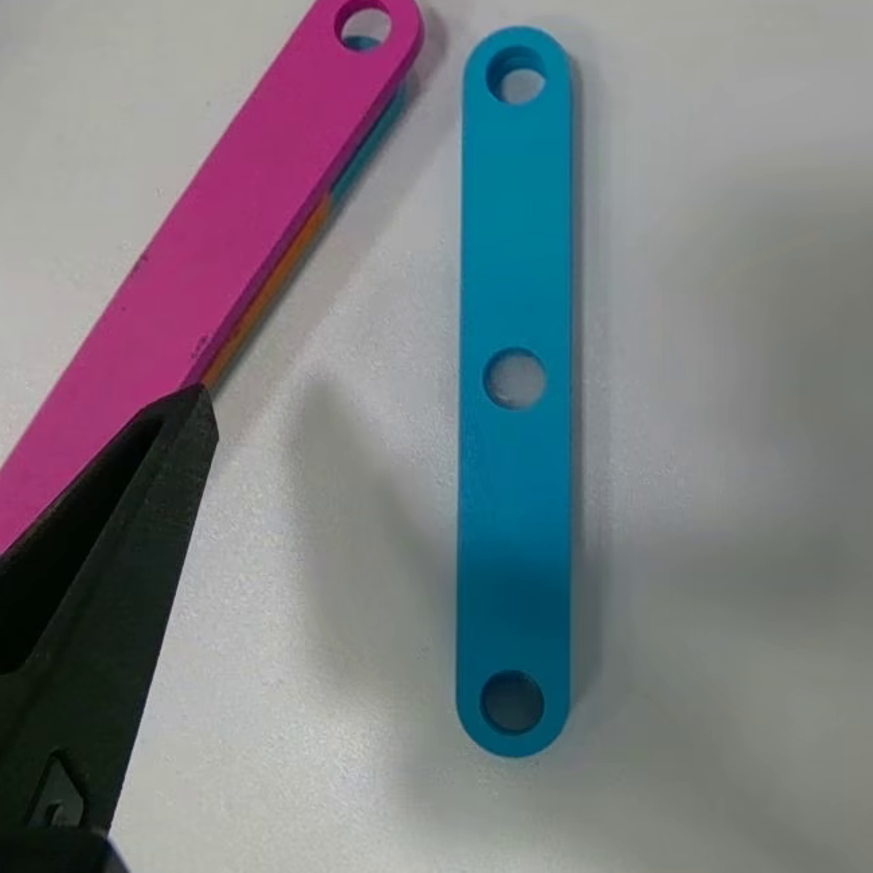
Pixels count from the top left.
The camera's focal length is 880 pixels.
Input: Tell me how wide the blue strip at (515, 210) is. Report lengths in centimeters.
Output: about 1.8 cm
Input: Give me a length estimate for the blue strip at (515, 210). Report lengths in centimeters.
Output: about 11.6 cm
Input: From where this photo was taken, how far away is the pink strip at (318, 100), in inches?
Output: about 5.7 in
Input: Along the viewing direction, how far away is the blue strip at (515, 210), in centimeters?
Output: about 14.1 cm
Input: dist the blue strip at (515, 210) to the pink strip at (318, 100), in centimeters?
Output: about 3.7 cm
